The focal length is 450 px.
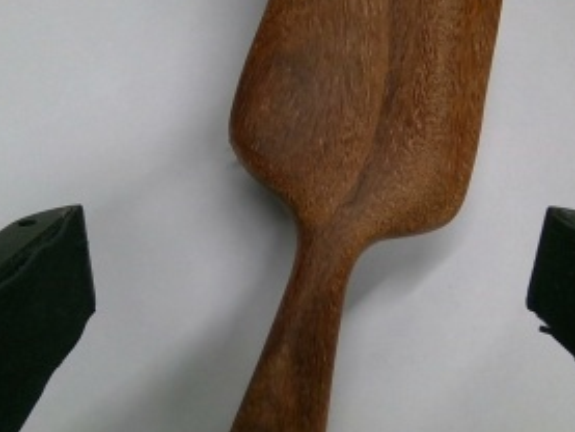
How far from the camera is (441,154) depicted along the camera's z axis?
0.14 m

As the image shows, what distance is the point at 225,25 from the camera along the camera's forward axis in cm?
19.2

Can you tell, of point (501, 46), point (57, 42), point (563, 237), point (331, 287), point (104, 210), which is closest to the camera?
point (563, 237)

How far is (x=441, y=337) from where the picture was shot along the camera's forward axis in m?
0.16

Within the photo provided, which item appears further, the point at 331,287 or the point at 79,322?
the point at 331,287

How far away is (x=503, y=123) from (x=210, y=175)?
13.7 cm

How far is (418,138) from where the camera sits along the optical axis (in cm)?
14.1

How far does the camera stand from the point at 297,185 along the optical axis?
134 millimetres

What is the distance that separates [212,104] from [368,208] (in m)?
0.08

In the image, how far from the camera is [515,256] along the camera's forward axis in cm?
18.2

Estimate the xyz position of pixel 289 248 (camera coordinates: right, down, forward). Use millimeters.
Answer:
(1, 11, 161)

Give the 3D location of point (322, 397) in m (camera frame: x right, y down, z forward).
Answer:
(0.009, 0.049, 0.120)

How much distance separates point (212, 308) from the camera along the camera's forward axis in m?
0.15

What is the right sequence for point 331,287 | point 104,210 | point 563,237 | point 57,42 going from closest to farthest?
point 563,237, point 331,287, point 104,210, point 57,42

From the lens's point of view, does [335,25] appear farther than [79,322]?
Yes

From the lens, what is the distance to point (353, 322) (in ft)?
0.51

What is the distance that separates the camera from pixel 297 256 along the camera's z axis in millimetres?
131

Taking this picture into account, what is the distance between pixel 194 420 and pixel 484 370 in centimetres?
10.3

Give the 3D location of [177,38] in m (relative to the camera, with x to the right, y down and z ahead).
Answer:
(-0.045, -0.073, 0.184)

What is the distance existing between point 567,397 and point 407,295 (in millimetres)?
70

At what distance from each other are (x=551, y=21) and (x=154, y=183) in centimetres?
22.7

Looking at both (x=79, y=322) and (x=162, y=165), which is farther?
(x=162, y=165)

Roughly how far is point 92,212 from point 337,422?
10.5cm
